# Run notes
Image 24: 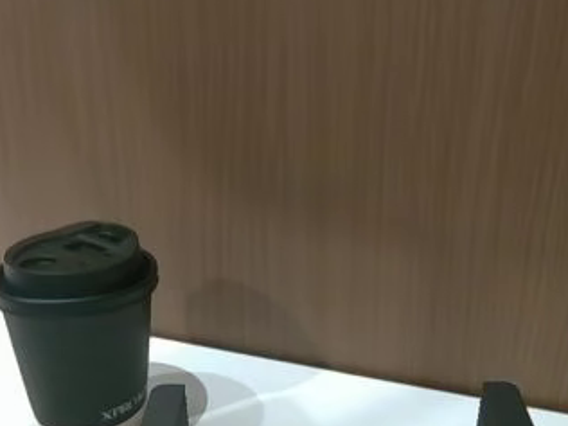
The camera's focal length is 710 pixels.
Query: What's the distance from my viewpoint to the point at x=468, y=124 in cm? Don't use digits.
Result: Forty centimetres.
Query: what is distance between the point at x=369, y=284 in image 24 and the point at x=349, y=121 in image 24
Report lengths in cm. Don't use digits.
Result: Eleven centimetres.
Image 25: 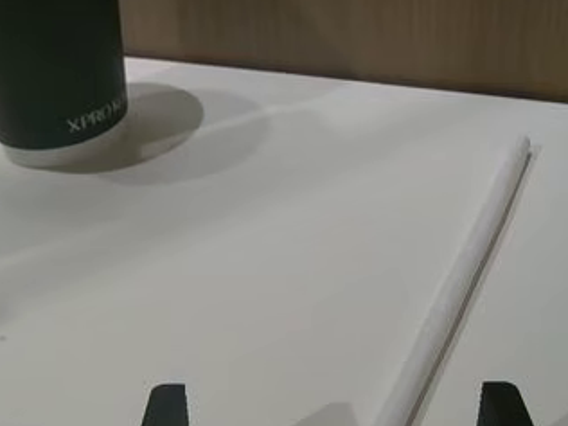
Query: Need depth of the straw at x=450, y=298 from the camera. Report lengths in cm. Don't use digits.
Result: Twenty-five centimetres.
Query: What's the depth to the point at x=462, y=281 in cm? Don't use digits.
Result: Twenty-six centimetres.
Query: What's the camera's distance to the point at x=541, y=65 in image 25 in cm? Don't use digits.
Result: Thirty-six centimetres.
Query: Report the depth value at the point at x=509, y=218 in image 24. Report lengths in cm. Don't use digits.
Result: Forty-one centimetres.
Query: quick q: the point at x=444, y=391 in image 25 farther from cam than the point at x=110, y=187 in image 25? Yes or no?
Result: No.
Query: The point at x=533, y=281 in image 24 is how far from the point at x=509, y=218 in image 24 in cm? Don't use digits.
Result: Four centimetres.
